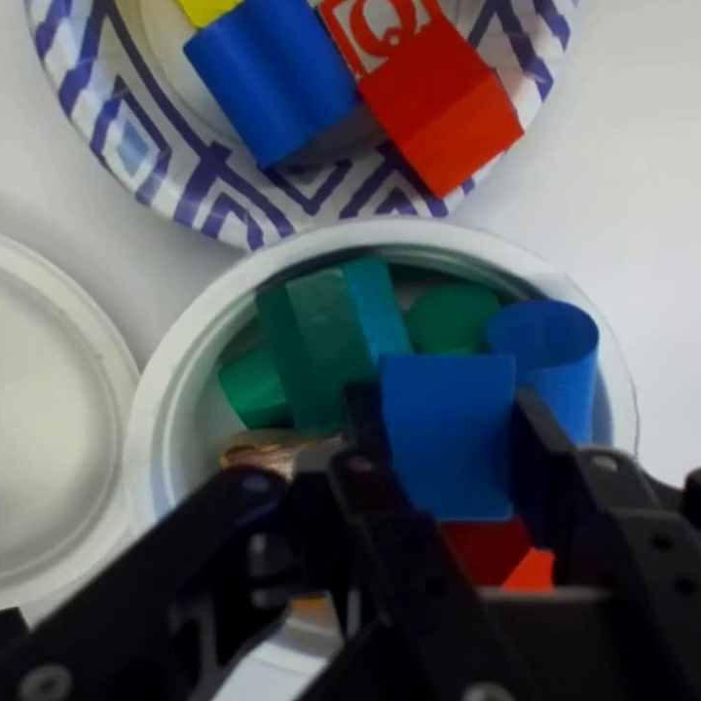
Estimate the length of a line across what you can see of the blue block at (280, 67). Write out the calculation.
Physical size ~ 3.5 cm
Edges: (221, 107), (328, 36)
Size in pixels = sqrt((328 - 221)**2 + (107 - 36)**2) = 128 px
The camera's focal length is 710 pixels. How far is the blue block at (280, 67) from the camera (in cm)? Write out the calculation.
Depth = focal length * physical size / size in pixels = 710 * 3.5 / 128 = 19.4 cm
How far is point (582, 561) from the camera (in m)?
0.114
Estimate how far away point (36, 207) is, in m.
0.239
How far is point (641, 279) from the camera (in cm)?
26.4
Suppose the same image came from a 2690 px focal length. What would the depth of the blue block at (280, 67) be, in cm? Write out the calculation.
Depth = focal length * physical size / size in pixels = 2690 * 3.5 / 128 = 73.6 cm
